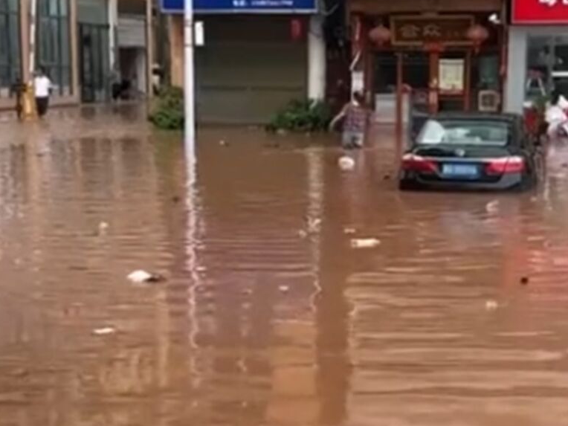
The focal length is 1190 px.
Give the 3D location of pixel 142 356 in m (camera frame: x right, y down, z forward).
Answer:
(-0.89, 0.90, 7.57)

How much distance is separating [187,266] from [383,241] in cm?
235

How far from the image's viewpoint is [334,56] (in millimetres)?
30066

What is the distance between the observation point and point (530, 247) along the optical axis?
1173 centimetres

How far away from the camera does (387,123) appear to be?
92.7 feet

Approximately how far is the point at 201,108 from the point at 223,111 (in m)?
0.59

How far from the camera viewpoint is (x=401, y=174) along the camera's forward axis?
16443 mm

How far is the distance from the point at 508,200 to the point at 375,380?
346 inches

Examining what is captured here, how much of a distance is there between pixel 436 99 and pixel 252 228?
1562 cm

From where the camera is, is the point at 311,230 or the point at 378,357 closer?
the point at 378,357

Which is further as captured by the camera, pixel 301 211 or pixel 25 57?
pixel 25 57

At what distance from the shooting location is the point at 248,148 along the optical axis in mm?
23800

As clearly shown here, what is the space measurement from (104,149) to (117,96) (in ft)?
99.4

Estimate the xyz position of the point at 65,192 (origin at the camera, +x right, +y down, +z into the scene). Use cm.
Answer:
(-296, -27, 1643)

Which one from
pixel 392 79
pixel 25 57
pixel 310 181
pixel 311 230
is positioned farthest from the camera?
pixel 25 57

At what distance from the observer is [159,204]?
49.4 feet

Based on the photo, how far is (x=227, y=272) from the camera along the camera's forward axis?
1048 centimetres

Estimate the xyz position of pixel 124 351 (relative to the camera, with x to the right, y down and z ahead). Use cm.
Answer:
(-101, 88, 770)

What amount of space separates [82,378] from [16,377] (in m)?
0.40

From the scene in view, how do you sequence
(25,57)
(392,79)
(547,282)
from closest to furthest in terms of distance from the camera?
(547,282) → (392,79) → (25,57)

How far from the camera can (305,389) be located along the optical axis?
680 cm

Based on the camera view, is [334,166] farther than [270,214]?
Yes

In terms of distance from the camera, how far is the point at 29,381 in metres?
7.05
